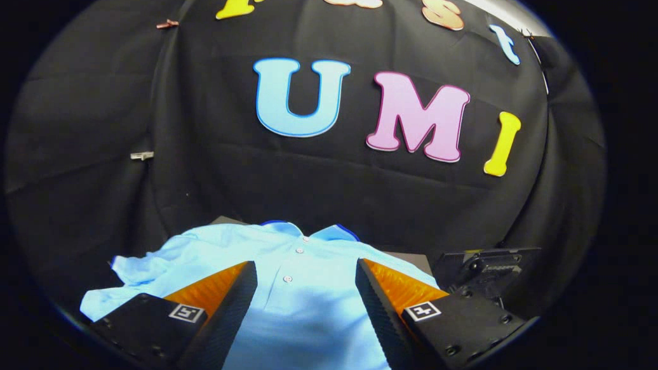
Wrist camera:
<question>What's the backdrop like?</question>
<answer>It's a dark, creased black cloth held with clips.</answer>
<question>need distance the light blue shirt at column 303, row 314 to the surface at column 448, row 297
(Unit: millimetres) Format: JSON</question>
<answer>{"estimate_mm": 137}</answer>
<question>Give me the depth of the light blue shirt at column 303, row 314. (Unit: millimetres) Format: JSON</question>
<answer>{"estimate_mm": 156}</answer>
<question>Find the depth of the surface at column 396, row 101. (Unit: millimetres) Format: JSON</question>
<answer>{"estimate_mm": 645}</answer>
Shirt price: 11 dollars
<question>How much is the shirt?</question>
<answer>11 dollars</answer>
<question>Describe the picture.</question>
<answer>A fisheye view shows a two-fingered gripper in front of a light blue collared shirt, with colourful letters on a black cloth behind it.</answer>
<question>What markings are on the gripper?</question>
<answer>There are black-and-white square tags on both sides of the gripper.</answer>
